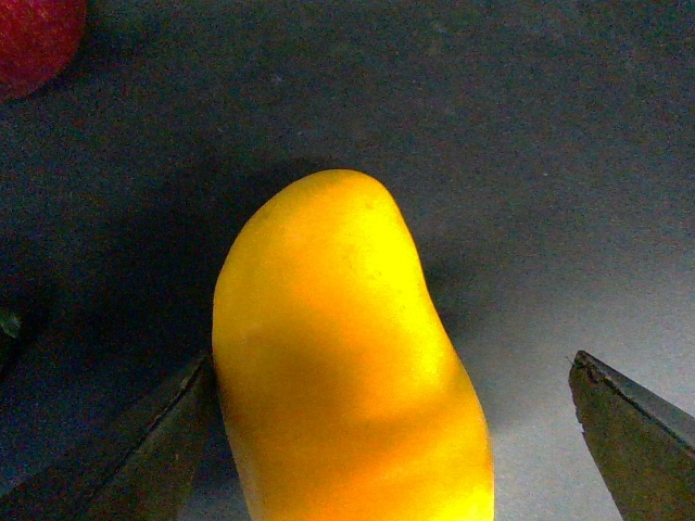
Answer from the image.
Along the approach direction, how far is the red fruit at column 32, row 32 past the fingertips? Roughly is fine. 6 centimeters
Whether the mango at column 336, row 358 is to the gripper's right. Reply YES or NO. NO
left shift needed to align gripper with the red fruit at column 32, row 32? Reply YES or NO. YES
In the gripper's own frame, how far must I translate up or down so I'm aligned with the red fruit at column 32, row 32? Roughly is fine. up by 7 centimeters
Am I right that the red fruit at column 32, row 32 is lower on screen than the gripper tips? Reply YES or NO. NO
